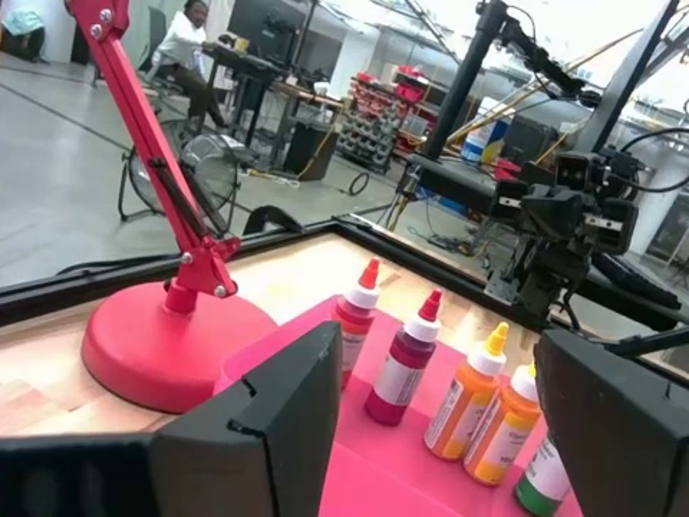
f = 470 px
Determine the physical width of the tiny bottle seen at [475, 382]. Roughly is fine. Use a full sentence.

To grasp the tiny bottle seen at [475, 382], the gripper must open about 3 centimeters.

